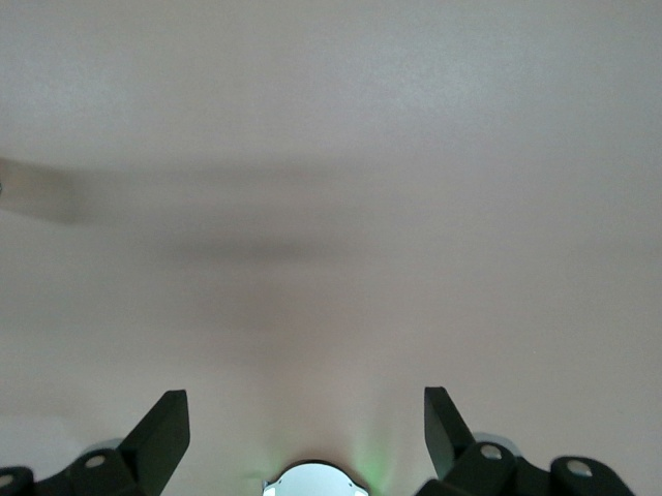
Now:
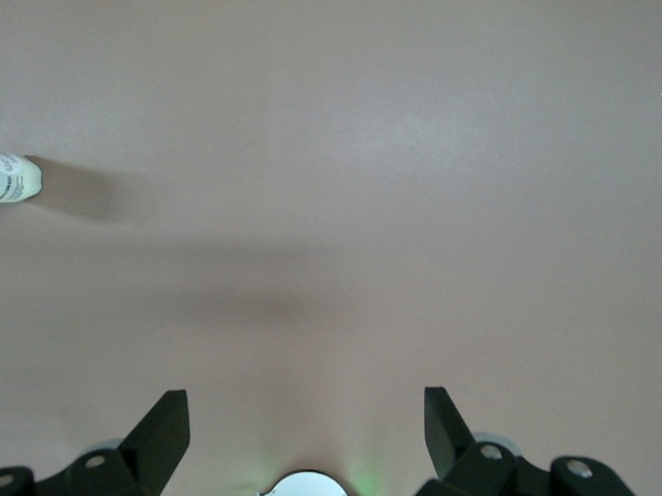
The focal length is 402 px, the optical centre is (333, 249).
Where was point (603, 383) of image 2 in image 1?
[624, 373]
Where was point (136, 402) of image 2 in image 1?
[135, 400]
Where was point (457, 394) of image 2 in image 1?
[466, 386]
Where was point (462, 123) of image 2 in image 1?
[474, 93]
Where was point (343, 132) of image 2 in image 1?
[333, 110]
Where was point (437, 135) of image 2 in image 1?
[443, 109]
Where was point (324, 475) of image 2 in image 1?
[329, 466]
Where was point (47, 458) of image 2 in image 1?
[51, 452]
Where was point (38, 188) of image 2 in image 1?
out of view
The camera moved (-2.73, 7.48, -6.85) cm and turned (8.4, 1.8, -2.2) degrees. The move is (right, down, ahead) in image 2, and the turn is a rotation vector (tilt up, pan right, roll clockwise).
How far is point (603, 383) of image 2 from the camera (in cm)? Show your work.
Match in image 1: (624, 373)
Lens distortion: small
Without the rotation = (624, 373) rotated by (-8.4, -1.8, 2.2) degrees = (616, 449)
Disparity in y = 449 − 383 = 66 px
Pixels from centre = 449 − 249 = 200 px
Depth = (focal length × move down − pixels from centre × move ahead) ÷ disparity = (402 × 7.48 − 200 × (-6.85)) ÷ 66 = (3006.96 − (-1370)) ÷ 66 = 4376.96 ÷ 66 = 66.3 cm
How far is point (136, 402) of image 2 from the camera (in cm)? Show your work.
Match in image 1: (135, 400)
Lens distortion: small
Without the rotation = (135, 400) rotated by (-8.4, -1.8, 2.2) degrees = (97, 466)
Disparity in y = 466 − 402 = 64 px
Pixels from centre = 466 − 249 = 217 px
Depth = (focal length × move down − pixels from centre × move ahead) ÷ disparity = (402 × 7.48 − 217 × (-6.85)) ÷ 64 = (3006.96 − (-1486.45)) ÷ 64 = 4493.41 ÷ 64 = 70.2 cm
